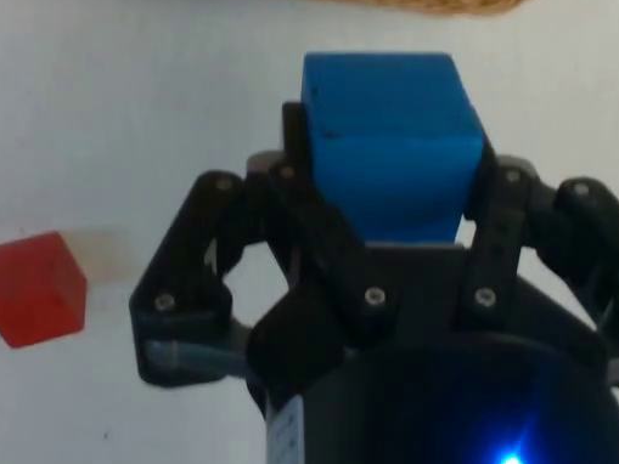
is the camera less than 4 inches away from the blue cube at (x=390, y=142)

No

Okay, the spot at (x=31, y=67) versus the spot at (x=153, y=312): which one's closer to the camera?

The spot at (x=153, y=312)

What's the camera-distance offset of the spot at (x=186, y=321) beyond the spot at (x=504, y=380)?

~1 inch

For this image, is the camera closer to the spot at (x=32, y=164) or not, when compared with the spot at (x=433, y=382)?

No

